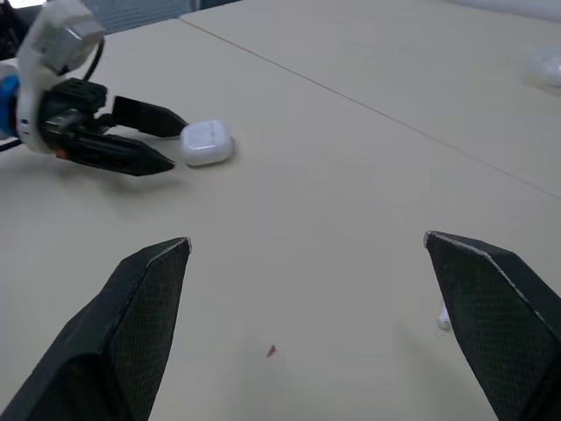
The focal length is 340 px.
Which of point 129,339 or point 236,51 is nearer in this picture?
point 129,339

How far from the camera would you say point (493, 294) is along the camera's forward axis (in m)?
0.071

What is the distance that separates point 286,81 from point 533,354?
37.6cm

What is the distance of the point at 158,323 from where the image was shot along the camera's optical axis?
2.96 inches

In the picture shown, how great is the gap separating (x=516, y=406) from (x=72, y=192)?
0.950ft

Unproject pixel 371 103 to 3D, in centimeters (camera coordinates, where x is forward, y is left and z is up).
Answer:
(33.8, -8.8, 10.7)

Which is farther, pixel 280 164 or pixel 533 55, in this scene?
pixel 533 55

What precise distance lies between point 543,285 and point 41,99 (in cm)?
30.6

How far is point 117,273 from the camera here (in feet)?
0.236

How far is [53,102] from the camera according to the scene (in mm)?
251

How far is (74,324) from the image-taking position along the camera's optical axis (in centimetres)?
6.1

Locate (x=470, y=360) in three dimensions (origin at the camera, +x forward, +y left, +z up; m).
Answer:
(0.080, -0.044, -0.035)

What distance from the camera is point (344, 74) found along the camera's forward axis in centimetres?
39.3

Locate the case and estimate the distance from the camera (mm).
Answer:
[206, 143], 279 mm

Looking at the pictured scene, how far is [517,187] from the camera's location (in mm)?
235

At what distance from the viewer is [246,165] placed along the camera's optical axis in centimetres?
27.7

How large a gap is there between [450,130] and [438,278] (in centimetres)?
24.1
